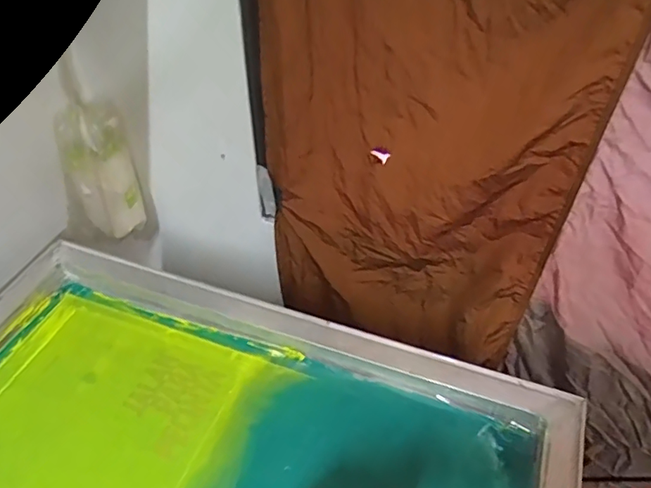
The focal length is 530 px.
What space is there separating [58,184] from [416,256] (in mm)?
577

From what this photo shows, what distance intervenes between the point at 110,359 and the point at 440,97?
1.598ft

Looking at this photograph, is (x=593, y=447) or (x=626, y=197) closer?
(x=626, y=197)

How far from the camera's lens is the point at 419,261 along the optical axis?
31.61 inches

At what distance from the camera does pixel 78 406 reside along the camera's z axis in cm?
56.4

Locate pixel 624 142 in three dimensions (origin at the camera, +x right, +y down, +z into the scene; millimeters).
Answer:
(311, -106, 553)

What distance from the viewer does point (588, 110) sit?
55.5cm

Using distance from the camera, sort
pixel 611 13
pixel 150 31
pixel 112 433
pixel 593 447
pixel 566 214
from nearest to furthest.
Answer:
pixel 611 13 < pixel 112 433 < pixel 566 214 < pixel 150 31 < pixel 593 447

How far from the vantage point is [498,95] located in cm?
59.2

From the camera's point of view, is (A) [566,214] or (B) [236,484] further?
(A) [566,214]

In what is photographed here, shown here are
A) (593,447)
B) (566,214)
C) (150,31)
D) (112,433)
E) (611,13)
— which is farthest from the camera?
(593,447)

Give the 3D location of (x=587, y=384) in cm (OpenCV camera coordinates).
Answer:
(37.4, 20.1, 76.0)

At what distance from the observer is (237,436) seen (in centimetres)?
53.4

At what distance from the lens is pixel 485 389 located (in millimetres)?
540

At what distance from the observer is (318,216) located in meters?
0.832

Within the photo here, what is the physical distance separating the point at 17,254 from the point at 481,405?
703mm

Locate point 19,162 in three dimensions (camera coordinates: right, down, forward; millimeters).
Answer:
(-465, -124, 807)

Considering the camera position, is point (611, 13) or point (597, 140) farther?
point (597, 140)

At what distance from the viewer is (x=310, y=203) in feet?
2.684

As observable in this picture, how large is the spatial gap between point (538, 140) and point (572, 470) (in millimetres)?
341

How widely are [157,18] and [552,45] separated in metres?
0.494

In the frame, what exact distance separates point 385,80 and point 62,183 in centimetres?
55.0

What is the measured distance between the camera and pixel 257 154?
31.69 inches
